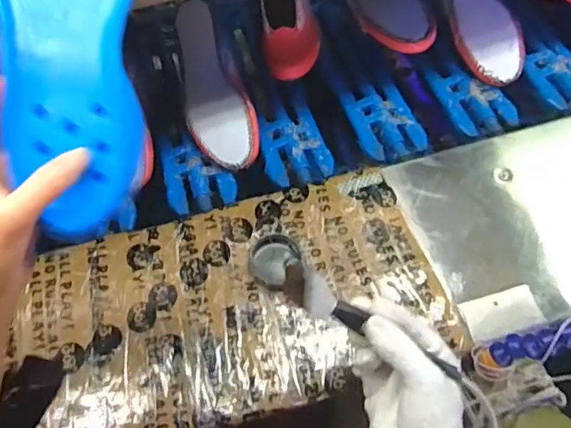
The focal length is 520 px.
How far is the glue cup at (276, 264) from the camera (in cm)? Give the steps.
Edges: (288, 237), (259, 283)
Physical span ≈ 6.3 cm
Apparent span = √((288 - 259)² + (283 - 237)²) = 54 px
Depth = focal length × physical span / apparent span = 520 × 6.3 / 54 = 60.7 cm
